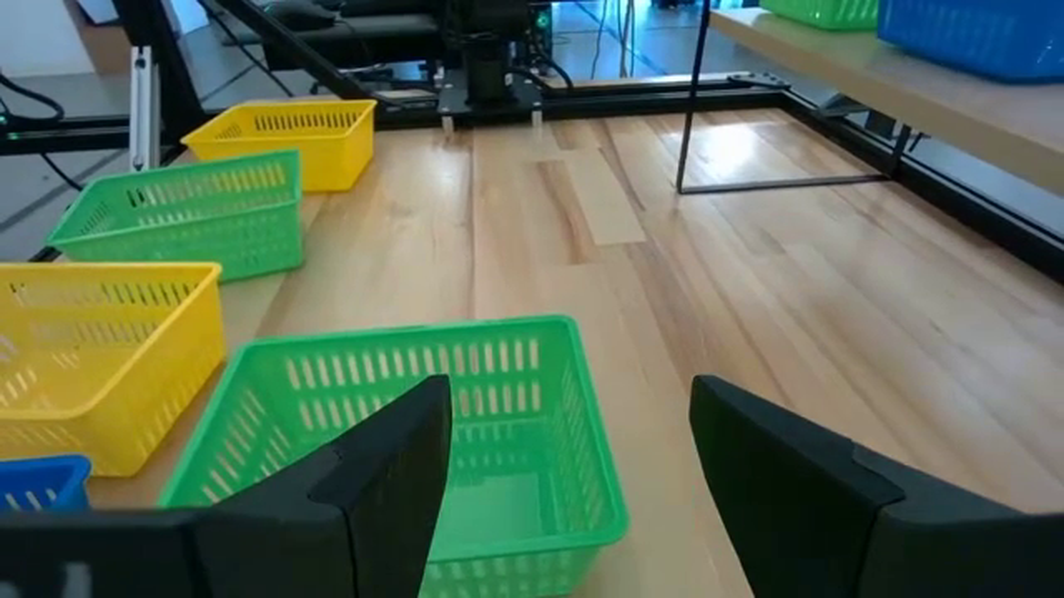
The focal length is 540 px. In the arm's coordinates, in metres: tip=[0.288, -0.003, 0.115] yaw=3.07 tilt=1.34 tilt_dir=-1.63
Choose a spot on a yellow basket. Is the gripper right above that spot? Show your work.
Yellow basket: at (112, 346)
Where the gripper would land: below the image
Error right in the image ≈ -0.267 m
Error up in the image ≈ 0.175 m
Image right, in the arm's axes = (cos(yaw), sin(yaw)) = (cos(3.07), sin(3.07)) = (-0.997, 0.072)
Image up, in the arm's axes = (-sin(yaw), cos(yaw)) = (-0.072, -0.997)
Move = error right * image right + error up * image up = -0.267 * (-0.997, 0.072) + 0.175 * (-0.072, -0.997) = (0.254, -0.194) m
Goal = tip + move = (0.288, -0.003) + (0.254, -0.194) = (0.542, -0.197) m
Length of the move = sqrt(0.254^2 + (-0.194)^2) = 0.320 m
Lined up (within 0.02 m)? 0.320 >= 0.02, so no
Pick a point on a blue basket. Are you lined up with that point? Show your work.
Blue basket: at (995, 39)
Where the gripper would land: below the image
Error right in the image ≈ 0.174 m
Error up in the image ≈ 0.155 m
Image right, in the arm's axes = (cos(yaw), sin(yaw)) = (cos(3.07), sin(3.07)) = (-0.997, 0.072)
Image up, in the arm's axes = (-sin(yaw), cos(yaw)) = (-0.072, -0.997)
Move = error right * image right + error up * image up = 0.174 * (-0.997, 0.072) + 0.155 * (-0.072, -0.997) = (-0.185, -0.142) m
Goal = tip + move = (0.288, -0.003) + (-0.185, -0.142) = (0.103, -0.145) m
Length of the move = sqrt((-0.185)^2 + (-0.142)^2) = 0.233 m
Lined up (within 0.02 m)? 0.233 >= 0.02, so no
